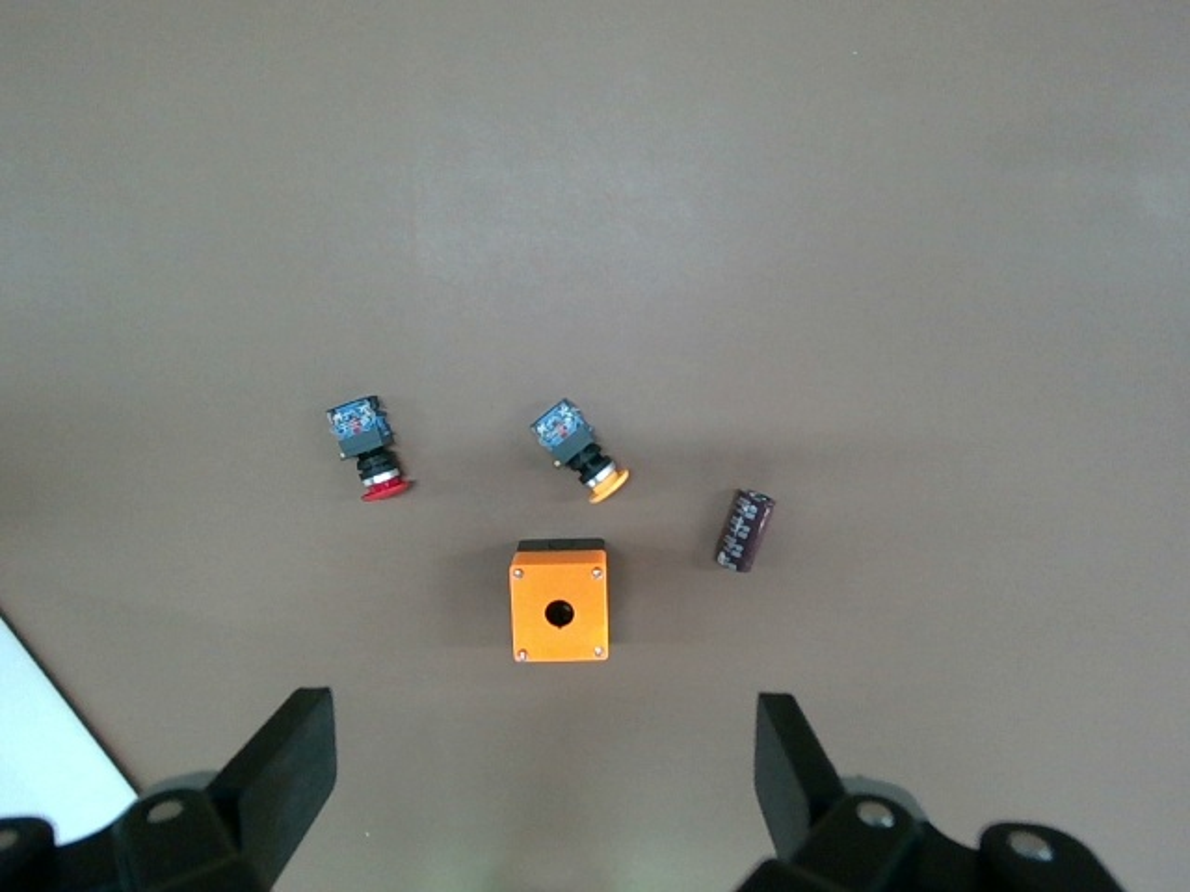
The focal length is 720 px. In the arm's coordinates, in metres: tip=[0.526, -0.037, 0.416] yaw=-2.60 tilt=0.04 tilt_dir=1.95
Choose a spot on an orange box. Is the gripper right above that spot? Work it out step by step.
Orange box: pixel (555, 575)
Spot straight below the gripper: (583, 446)
Offset right in the image ≈ -0.022 m
Offset up in the image ≈ -0.092 m
Image right, in the arm's axes = (cos(yaw), sin(yaw)) = (cos(-2.60), sin(-2.60)) = (-0.857, -0.516)
Image up, in the arm's axes = (-sin(yaw), cos(yaw)) = (0.516, -0.857)
Move = offset right * image right + offset up * image up = -0.022 * (-0.857, -0.516) + (-0.092) * (0.516, -0.857) = (-0.029, 0.090) m
New position = tip + move = (0.526, -0.037) + (-0.029, 0.090) = (0.497, 0.053) m
Length of the move = sqrt((-0.029)^2 + 0.090^2) = 0.095 m
Lined up (within 0.02 m)? 0.095 >= 0.02, so no
